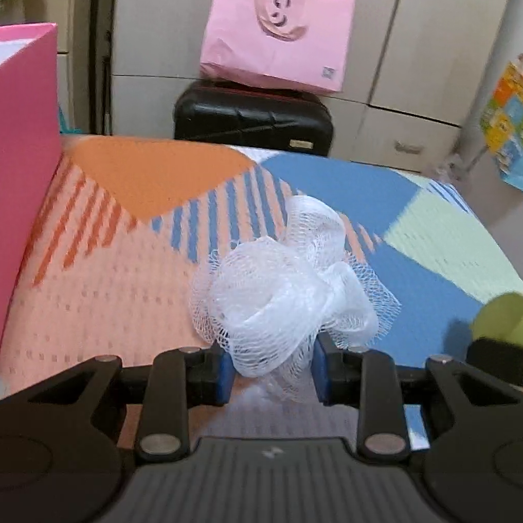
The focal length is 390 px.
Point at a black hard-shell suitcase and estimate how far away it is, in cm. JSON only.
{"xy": [221, 112], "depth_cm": 76.3}
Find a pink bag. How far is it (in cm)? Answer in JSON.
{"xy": [275, 31], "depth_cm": 73.8}
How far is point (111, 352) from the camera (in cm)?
16.2
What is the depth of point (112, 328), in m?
0.17
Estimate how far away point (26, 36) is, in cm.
20.0
